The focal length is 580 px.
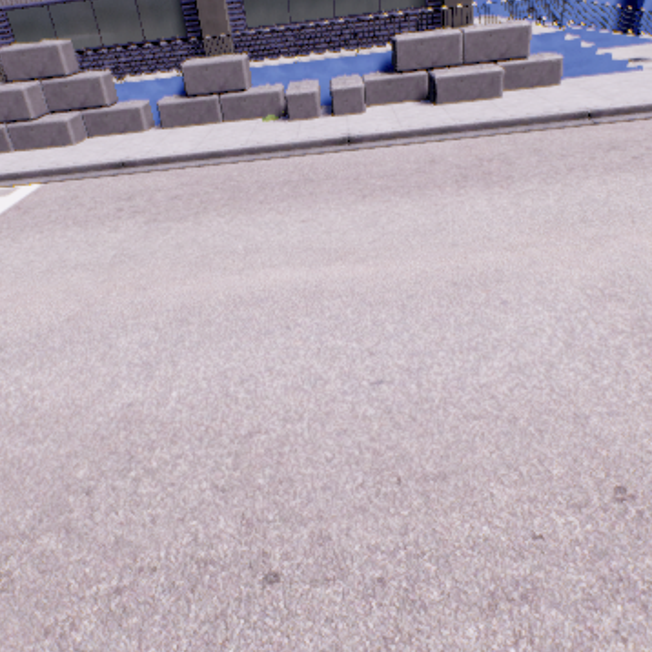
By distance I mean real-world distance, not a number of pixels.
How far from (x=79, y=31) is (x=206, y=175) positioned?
33.2ft

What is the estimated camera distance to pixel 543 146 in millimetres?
13258

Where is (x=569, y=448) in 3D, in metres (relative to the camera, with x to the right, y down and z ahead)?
(2.08, 1.06, 5.04)

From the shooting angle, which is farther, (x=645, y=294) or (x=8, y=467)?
(x=645, y=294)

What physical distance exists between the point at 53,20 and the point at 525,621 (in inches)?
890

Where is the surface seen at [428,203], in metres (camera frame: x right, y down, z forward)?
(1.89, -2.26, 10.80)

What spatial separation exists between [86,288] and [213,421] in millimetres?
4397

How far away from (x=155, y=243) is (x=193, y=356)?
4228mm

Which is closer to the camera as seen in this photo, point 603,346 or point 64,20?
point 603,346

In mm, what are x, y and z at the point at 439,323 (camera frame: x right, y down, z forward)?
(1367, -30, 7056)

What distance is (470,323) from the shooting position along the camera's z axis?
6984 mm

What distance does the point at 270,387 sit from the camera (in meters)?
6.26

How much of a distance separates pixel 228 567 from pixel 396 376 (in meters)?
2.71

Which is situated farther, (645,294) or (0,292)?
(0,292)

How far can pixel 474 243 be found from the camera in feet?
29.6

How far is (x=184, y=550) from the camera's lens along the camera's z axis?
177 inches

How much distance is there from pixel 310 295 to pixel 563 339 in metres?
3.28

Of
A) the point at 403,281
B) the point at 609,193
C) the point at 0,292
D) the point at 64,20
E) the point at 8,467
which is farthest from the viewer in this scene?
the point at 64,20

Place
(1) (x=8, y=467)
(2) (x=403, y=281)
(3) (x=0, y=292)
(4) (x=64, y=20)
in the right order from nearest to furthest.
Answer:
(1) (x=8, y=467) < (2) (x=403, y=281) < (3) (x=0, y=292) < (4) (x=64, y=20)

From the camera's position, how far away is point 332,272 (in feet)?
28.3

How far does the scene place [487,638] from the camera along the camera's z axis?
12.1 ft

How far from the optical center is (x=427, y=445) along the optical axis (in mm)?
5246

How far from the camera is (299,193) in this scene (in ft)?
39.7
